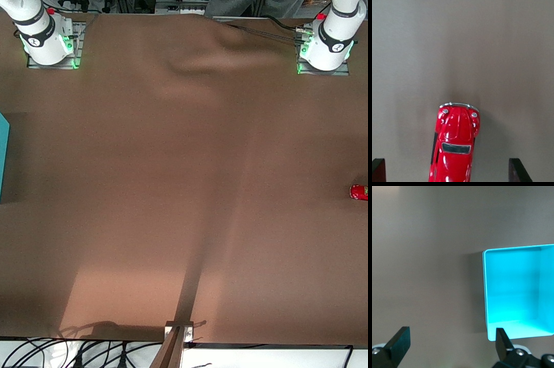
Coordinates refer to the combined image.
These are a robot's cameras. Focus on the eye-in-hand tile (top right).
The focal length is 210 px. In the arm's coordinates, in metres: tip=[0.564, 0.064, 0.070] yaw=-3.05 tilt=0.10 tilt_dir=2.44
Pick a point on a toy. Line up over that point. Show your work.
Toy: at (454, 151)
Where the gripper would land: (447, 143)
Offset right in the picture ≈ 0.007 m
Offset up in the picture ≈ -0.009 m
Picture right, in the arm's axes = (cos(yaw), sin(yaw)) = (cos(-3.05), sin(-3.05)) = (-0.996, -0.091)
Picture up, in the arm's axes = (-sin(yaw), cos(yaw)) = (0.091, -0.996)
Move = offset right × picture right + offset up × picture up = 0.007 × (-0.996, -0.091) + (-0.009) × (0.091, -0.996) = (-0.008, 0.008) m
New position = tip + move = (0.564, 0.064) + (-0.008, 0.008) = (0.556, 0.072) m
Distance to move = √((-0.008)² + 0.008²) = 0.011 m
Lined up already (within 0.02 m)? 0.011 < 0.02, so yes
